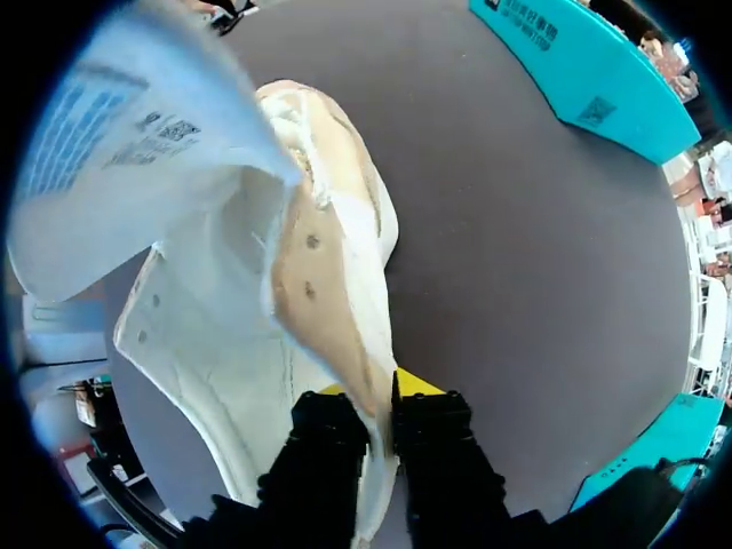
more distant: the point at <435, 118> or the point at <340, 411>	point at <435, 118>
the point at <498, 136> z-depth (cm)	17
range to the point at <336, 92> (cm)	18
